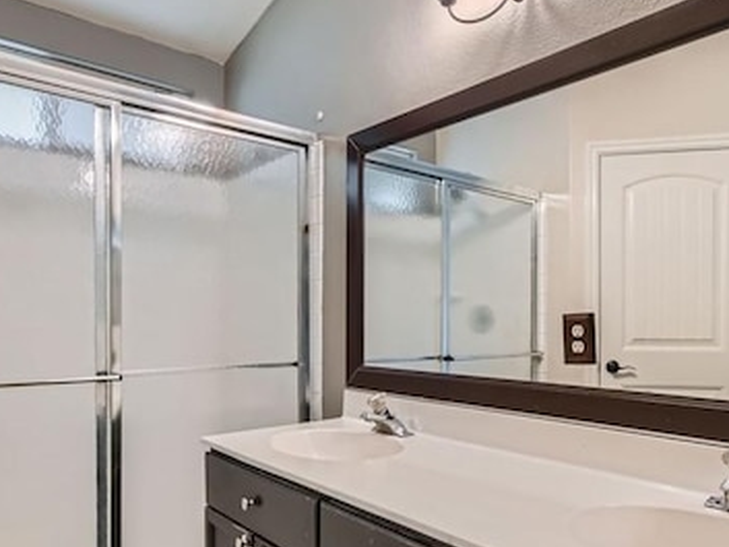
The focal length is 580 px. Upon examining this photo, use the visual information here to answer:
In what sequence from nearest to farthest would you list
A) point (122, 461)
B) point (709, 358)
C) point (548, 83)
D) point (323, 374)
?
point (709, 358)
point (548, 83)
point (122, 461)
point (323, 374)

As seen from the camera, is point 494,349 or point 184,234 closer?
point 494,349

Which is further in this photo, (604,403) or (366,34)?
(366,34)

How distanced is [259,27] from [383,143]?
3.72 ft

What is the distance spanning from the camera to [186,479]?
2.01 m

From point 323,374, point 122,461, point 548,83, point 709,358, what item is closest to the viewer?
point 709,358

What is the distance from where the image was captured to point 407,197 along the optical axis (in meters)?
1.93

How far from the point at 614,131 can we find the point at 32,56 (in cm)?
234

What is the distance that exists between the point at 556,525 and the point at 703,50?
1.00 m

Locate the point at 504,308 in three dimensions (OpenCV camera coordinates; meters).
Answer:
(0.40, 0.10, 1.59)

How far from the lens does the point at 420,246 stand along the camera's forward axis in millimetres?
1903

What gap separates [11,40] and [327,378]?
1.87 meters

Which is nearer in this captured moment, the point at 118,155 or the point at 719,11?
the point at 719,11

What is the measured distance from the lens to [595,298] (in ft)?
4.45

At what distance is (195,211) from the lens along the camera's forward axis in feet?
6.87

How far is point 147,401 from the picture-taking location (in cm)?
194

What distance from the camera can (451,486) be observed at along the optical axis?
1.20 metres

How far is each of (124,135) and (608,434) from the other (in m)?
1.70

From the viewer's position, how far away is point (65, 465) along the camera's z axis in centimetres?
177

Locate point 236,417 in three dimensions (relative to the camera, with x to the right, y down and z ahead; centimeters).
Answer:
(-47, 55, 213)

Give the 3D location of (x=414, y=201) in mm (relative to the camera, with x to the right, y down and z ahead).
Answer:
(168, -230, 1911)

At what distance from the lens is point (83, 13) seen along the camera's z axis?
260 cm

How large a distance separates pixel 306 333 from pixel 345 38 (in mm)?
1117
